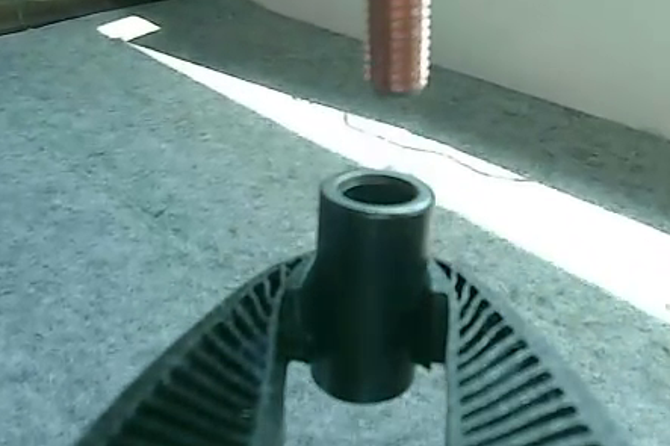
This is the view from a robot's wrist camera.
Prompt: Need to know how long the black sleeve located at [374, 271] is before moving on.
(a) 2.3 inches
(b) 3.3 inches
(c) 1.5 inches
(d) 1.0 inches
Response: (c) 1.5 inches

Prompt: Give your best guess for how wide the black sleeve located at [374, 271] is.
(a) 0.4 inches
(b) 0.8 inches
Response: (b) 0.8 inches

